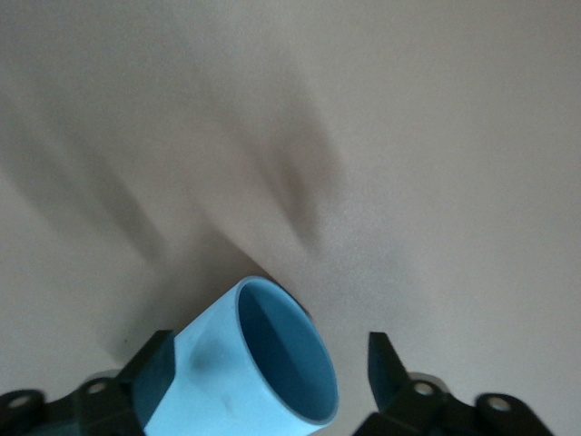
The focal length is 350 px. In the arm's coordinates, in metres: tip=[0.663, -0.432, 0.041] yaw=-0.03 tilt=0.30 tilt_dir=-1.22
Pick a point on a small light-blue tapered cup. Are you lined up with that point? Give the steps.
Small light-blue tapered cup: pixel (255, 372)
Where the gripper would land: (271, 355)
Error right in the image ≈ -0.007 m
Error up in the image ≈ 0.012 m (measured in the arm's xy plane; from this camera angle, the point appears below the landing spot)
Image right, in the arm's axes = (cos(yaw), sin(yaw)) = (cos(-0.03), sin(-0.03)) = (1.000, -0.030)
Image up, in the arm's axes = (-sin(yaw), cos(yaw)) = (0.030, 1.000)
Move = error right * image right + error up * image up = -0.007 * (1.000, -0.030) + 0.012 * (0.030, 1.000) = (-0.007, 0.012) m
New position = tip + move = (0.663, -0.432) + (-0.007, 0.012) = (0.656, -0.420) m
Distance to move = sqrt((-0.007)^2 + 0.012^2) = 0.014 m
Lined up (within 0.02 m)? 0.014 < 0.02, so yes
